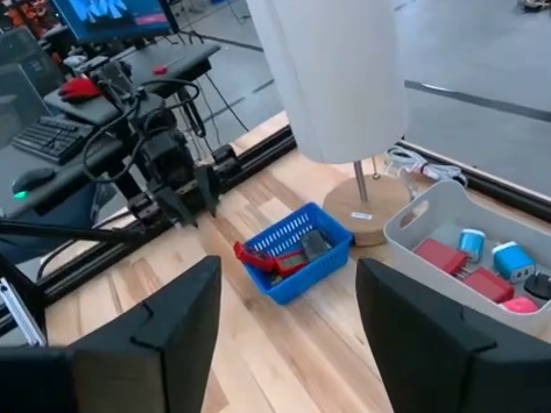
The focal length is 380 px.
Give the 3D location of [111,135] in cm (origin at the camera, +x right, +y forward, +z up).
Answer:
(-49.7, 111.3, 21.5)

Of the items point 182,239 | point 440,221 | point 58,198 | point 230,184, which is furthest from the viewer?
point 58,198

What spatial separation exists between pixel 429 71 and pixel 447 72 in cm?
14.3

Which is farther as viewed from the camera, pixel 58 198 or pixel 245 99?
pixel 245 99

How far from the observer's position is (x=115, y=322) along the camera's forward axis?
0.214 feet

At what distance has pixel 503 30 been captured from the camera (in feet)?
9.950

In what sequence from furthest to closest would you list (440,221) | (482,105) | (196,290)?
(482,105), (440,221), (196,290)

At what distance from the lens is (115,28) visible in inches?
44.37

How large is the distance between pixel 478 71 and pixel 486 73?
7.1 centimetres

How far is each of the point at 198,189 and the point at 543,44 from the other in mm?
3086

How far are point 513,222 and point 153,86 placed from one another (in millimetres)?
998

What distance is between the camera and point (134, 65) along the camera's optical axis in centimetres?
131.4

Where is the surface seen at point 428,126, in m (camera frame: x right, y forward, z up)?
(0.952, 2.419, 0.504)

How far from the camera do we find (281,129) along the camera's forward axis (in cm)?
93.2

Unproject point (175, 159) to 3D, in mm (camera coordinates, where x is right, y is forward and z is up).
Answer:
(-152, 564, 70)

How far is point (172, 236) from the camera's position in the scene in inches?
30.42

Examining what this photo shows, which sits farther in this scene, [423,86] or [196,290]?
[423,86]

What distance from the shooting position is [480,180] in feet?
2.014

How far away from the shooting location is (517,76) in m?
2.525

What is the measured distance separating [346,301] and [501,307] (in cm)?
19.9

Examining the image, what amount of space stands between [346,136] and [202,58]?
882mm

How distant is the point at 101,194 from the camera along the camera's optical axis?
5.694 feet

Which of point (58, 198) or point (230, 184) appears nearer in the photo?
point (230, 184)
